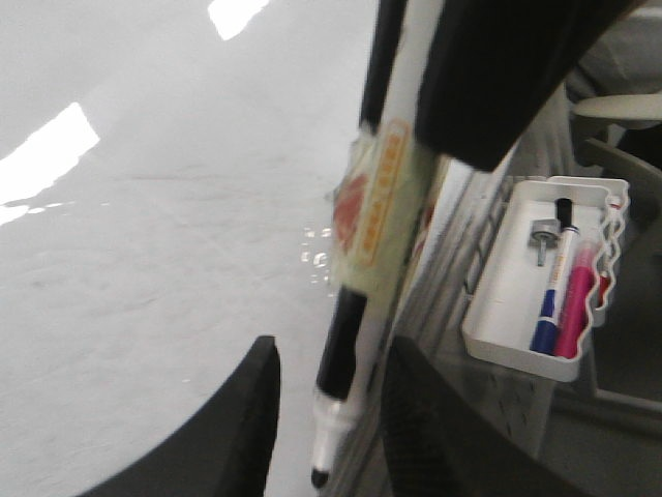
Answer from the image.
What is the distance between point (525, 79) and point (3, 23), measured point to point? (in inches) Round it. Say it as you would aloud.
Answer:
Nine inches
Can you see whether point (548, 281) or point (244, 258) is farther from the camera?
Answer:
Point (548, 281)
How far back from point (444, 444) is point (319, 281) along the optical axis? (in inches) Round it. Say it as you would aloud.
Answer:
Six inches
Say which is nearer to the lens: point (198, 481) or point (3, 23).
Answer:
Point (198, 481)
For the log: distance between point (548, 281) and point (444, 444)? (in inches) Round it. Say it as you would aloud.
Answer:
Sixteen inches
how far between point (244, 258) and point (198, 481)
(in inches) Round it. Say it as you would aloud.
Answer:
Six inches
the camera and point (525, 79) less than 6.5 inches apart?
Answer:
Yes
